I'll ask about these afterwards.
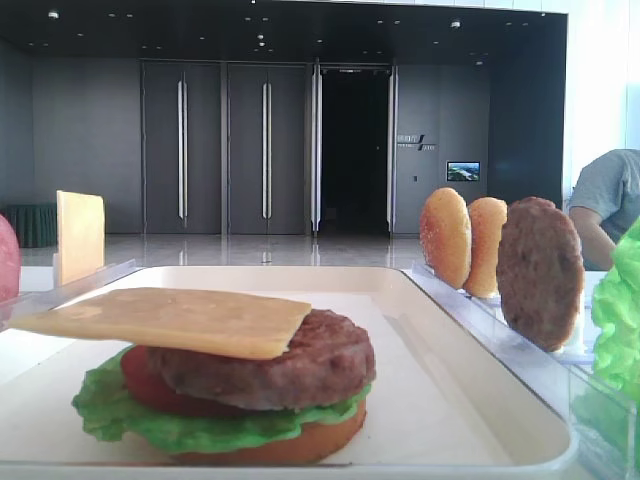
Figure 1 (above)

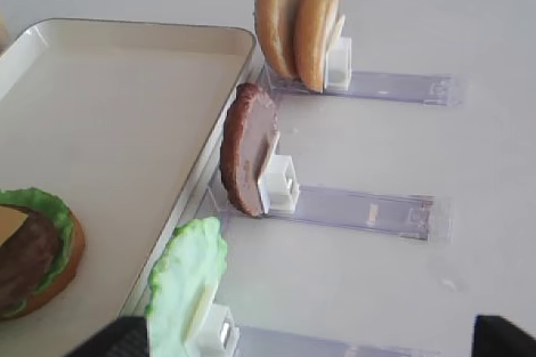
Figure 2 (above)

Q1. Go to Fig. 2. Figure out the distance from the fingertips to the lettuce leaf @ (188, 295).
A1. 0.194 m

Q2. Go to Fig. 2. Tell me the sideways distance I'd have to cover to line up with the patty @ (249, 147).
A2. 0.039 m left

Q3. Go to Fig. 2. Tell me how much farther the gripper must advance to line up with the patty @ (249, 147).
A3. 0.259 m

